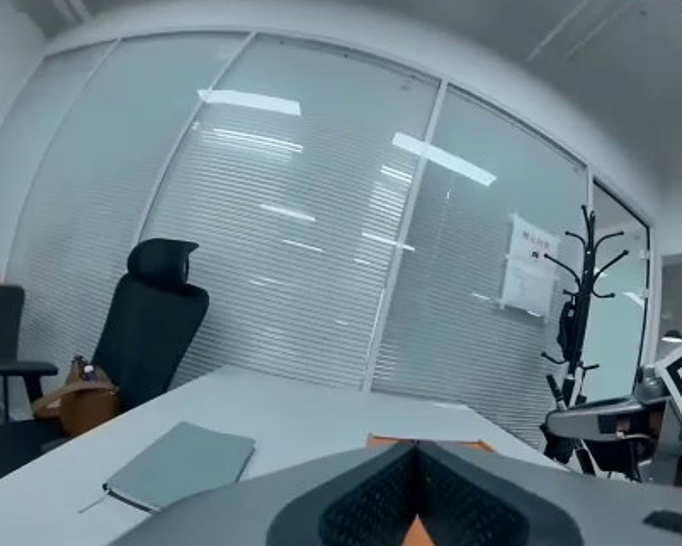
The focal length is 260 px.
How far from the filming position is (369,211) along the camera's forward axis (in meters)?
1.09

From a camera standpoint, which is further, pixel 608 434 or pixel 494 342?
pixel 494 342

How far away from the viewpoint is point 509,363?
99.0 cm

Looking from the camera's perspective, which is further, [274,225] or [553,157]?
[553,157]

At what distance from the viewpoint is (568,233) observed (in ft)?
3.17

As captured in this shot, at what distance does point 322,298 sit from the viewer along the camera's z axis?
1029 millimetres

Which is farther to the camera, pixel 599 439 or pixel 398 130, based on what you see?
pixel 398 130

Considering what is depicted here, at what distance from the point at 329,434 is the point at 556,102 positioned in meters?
2.35

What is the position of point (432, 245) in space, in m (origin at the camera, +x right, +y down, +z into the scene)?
(0.393, -0.128, 1.077)

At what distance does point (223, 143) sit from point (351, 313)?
0.95 m

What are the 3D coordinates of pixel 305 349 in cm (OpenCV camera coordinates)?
(-14.6, 29.3, 99.5)

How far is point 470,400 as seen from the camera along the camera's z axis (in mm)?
960

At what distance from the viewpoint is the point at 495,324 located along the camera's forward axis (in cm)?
102.2

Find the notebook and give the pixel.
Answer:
(179,465)

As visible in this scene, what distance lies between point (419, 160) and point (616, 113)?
7.482ft

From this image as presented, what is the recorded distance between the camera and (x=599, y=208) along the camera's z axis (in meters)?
1.22

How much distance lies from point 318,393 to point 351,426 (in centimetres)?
26.1

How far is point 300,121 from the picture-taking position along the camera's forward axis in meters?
1.16
